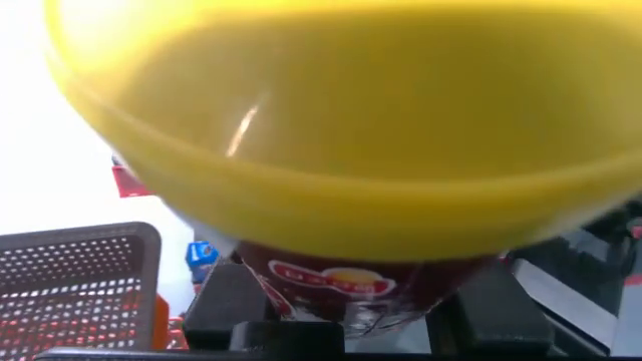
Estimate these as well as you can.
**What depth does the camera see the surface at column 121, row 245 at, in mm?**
397 mm, roughly.

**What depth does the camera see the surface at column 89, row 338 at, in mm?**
390 mm, roughly.

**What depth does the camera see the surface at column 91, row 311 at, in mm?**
401 mm, roughly.

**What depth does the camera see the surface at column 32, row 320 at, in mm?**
388 mm, roughly.

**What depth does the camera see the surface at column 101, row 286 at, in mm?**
420 mm, roughly.

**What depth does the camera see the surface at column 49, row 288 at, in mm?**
405 mm, roughly.

